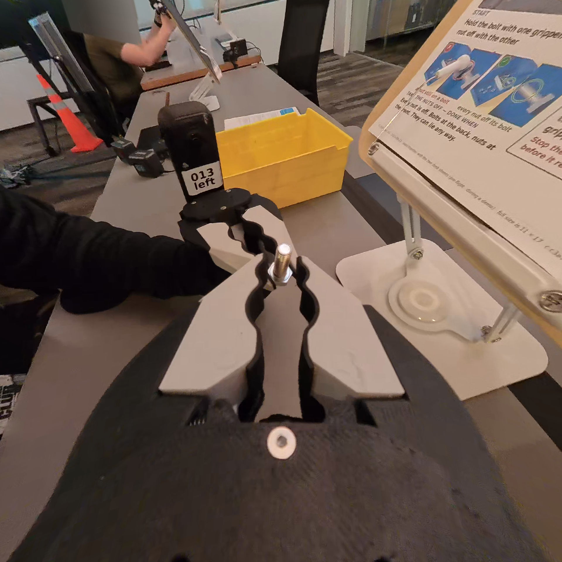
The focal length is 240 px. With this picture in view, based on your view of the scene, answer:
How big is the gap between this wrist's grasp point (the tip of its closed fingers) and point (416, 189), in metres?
0.128

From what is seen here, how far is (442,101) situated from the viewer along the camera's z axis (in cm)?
21.1

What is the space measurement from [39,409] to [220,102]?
125.8 centimetres

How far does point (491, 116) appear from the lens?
177 mm

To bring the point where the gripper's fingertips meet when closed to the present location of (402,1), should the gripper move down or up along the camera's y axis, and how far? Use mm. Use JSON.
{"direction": "up", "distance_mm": 4157}

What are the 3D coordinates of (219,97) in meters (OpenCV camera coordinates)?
(-0.296, -0.885, 1.137)

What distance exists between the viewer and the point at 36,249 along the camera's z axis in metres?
0.339

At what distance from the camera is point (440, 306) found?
0.993 ft

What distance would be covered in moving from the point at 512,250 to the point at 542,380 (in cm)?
21.3

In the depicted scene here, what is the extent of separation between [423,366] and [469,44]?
29.1 centimetres

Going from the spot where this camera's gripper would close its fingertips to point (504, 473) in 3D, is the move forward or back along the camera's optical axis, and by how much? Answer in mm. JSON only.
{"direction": "forward", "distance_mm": 57}

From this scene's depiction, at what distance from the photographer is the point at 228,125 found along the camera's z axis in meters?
0.877

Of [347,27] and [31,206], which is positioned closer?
[31,206]

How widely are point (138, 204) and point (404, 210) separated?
60.7 centimetres

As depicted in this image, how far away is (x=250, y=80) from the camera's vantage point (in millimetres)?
1243

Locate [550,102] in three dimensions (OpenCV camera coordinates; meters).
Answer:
(0.175, -0.116, 0.153)

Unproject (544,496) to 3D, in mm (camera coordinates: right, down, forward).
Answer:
(221, 181, 198)

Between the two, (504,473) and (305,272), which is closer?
(305,272)

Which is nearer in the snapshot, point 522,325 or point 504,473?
point 504,473

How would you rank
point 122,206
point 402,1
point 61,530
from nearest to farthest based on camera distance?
point 61,530
point 122,206
point 402,1

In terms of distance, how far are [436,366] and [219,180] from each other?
0.320m

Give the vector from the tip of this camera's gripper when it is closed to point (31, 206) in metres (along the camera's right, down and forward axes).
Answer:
(-0.367, -0.095, 0.194)

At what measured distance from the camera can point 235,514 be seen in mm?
40

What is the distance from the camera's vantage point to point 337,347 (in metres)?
0.077

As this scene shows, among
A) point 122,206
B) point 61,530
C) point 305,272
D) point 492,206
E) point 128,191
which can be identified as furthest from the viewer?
point 128,191

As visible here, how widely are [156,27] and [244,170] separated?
5.693 ft

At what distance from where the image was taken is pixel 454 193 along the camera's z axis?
17.9 centimetres
